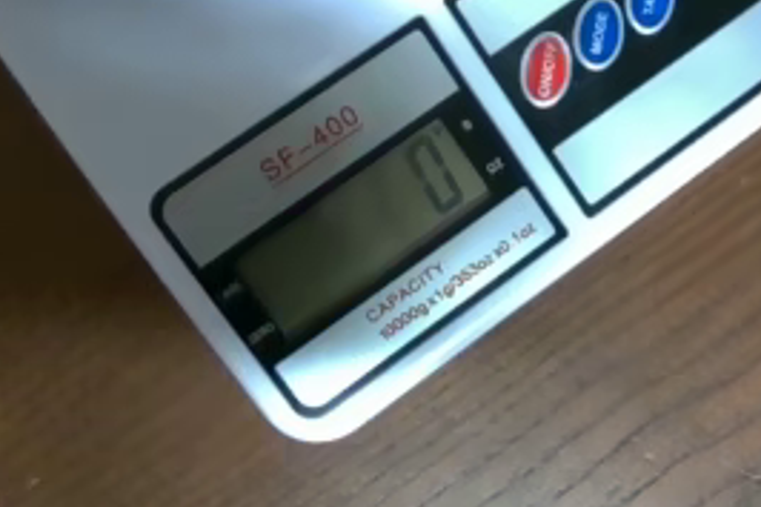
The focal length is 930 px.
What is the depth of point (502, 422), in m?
0.210
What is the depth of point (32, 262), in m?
0.198
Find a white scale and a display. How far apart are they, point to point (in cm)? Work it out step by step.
White scale: at (381, 93), depth ≈ 19.0 cm
Display: at (324, 259), depth ≈ 18.9 cm
Difference across the image ≈ 3.6 cm
Depth difference = 19.0 - 18.9 = 0.1 cm
Straight-line distance = √(difference across the image² + depth difference²) = √(3.6² + 0.1²) = 3.6 cm
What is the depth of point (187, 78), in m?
0.183
